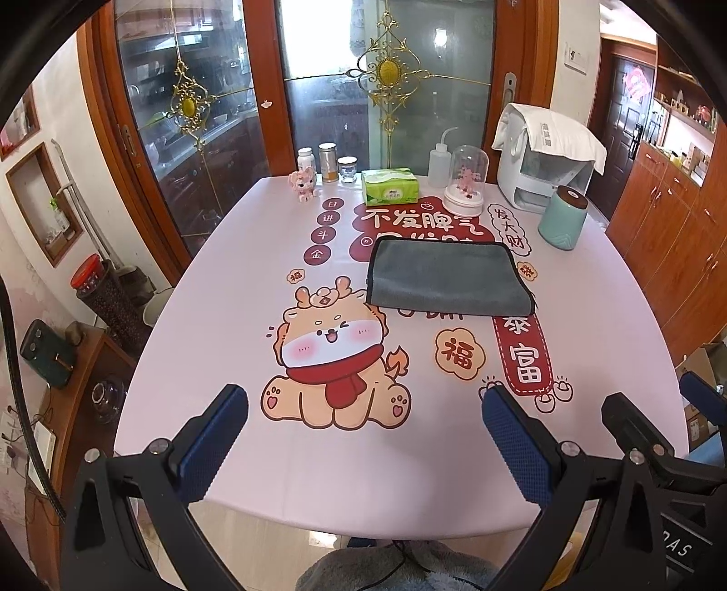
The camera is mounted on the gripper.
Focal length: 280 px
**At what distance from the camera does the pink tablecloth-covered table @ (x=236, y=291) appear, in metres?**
0.504

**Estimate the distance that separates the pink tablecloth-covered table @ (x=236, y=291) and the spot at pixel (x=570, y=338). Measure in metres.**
0.636

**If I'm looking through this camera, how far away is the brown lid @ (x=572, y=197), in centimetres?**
47.6

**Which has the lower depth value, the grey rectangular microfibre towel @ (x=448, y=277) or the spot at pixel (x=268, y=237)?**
grey rectangular microfibre towel @ (x=448, y=277)

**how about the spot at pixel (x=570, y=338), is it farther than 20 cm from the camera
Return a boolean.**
true

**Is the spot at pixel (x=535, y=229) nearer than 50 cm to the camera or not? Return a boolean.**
false

